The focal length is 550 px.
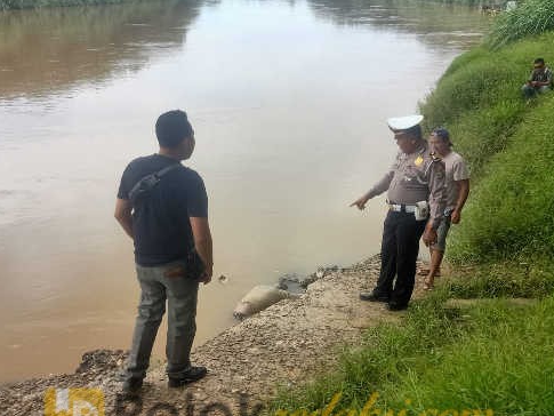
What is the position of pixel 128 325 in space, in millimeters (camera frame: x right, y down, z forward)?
(-1602, 1263, 5865)

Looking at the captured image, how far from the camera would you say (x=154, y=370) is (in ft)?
13.4

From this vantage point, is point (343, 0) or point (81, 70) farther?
point (343, 0)

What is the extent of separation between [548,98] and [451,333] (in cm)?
629

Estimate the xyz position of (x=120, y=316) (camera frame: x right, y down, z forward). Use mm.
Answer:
(-1739, 1200, 6039)

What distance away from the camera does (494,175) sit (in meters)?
6.85

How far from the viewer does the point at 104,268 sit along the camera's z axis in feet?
23.2

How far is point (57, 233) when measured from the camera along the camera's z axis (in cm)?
807

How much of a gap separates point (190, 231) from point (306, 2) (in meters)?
72.8

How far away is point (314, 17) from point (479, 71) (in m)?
37.2

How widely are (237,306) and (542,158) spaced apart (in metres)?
3.83

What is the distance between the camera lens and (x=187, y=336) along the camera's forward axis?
359cm

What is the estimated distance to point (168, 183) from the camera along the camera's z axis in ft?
10.6

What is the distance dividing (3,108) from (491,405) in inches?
617

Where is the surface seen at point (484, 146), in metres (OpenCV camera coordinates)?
(3.14, -0.92, 8.29)

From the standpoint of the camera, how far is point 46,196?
9.41 metres

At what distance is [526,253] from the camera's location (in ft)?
17.0

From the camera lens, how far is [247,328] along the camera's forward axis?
15.5 ft

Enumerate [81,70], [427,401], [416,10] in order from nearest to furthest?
[427,401], [81,70], [416,10]

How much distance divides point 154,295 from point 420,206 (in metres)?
2.22

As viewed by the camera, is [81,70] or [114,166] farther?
[81,70]

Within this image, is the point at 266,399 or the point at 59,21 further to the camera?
the point at 59,21

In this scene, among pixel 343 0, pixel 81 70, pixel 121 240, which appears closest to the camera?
pixel 121 240
